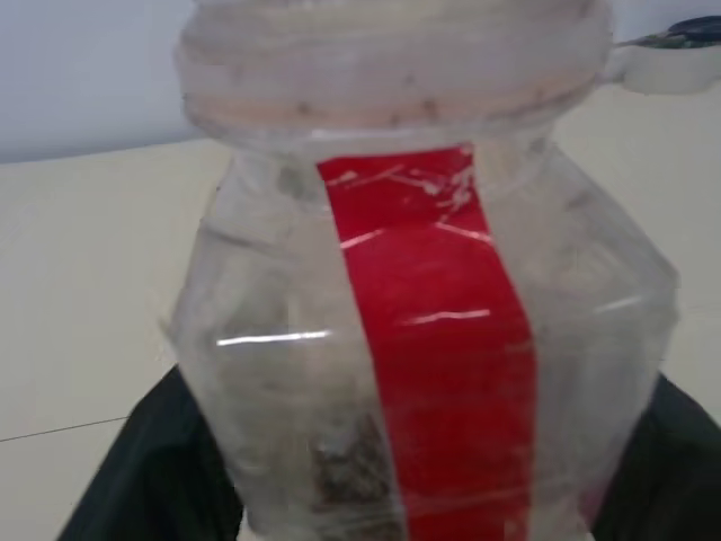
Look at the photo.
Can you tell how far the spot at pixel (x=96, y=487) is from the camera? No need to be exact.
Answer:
6 centimetres
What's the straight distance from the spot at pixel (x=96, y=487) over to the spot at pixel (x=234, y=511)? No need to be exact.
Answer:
2 centimetres
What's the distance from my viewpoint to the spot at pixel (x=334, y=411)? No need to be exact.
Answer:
7 centimetres
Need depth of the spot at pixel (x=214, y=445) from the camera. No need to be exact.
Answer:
7 centimetres
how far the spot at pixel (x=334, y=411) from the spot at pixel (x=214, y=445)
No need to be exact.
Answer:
2 centimetres
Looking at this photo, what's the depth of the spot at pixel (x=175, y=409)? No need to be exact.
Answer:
7 centimetres
